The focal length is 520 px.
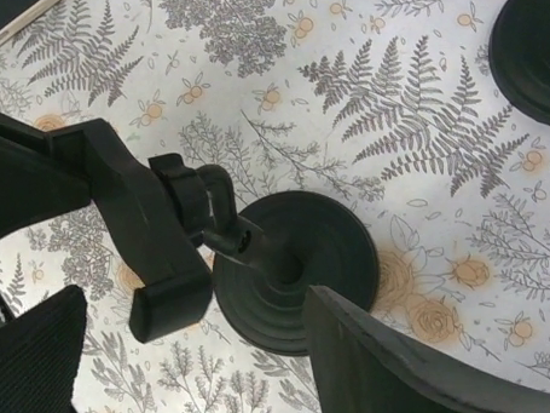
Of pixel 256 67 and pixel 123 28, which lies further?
pixel 123 28

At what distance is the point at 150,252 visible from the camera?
0.152m

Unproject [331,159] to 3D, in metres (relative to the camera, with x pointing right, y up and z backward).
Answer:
(0.038, 0.033, -0.382)

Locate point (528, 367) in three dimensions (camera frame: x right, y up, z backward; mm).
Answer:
(153, -99, -338)

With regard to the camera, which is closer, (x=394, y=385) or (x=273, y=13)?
(x=394, y=385)

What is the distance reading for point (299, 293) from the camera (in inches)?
13.89

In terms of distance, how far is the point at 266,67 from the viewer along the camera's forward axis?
40.3cm

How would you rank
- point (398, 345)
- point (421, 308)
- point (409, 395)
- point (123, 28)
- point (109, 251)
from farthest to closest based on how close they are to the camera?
point (123, 28) > point (109, 251) > point (421, 308) > point (398, 345) > point (409, 395)

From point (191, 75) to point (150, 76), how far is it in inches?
1.39

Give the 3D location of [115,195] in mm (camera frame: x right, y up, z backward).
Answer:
(-52, 4, -164)

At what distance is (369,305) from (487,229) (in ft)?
0.294

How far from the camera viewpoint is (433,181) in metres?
0.368

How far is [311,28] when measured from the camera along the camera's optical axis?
40.4 cm

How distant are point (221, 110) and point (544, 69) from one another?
213mm

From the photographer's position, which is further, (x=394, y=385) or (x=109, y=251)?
(x=109, y=251)

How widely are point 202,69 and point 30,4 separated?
173 millimetres

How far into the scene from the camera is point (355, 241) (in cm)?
35.4

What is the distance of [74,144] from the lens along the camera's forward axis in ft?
0.558

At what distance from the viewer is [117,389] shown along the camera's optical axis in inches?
14.68

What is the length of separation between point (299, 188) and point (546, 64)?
6.70 inches

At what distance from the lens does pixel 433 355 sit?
9.5 cm

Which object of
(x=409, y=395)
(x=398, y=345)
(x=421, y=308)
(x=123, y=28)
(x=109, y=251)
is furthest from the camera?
(x=123, y=28)

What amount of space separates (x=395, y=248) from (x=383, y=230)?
1.4cm
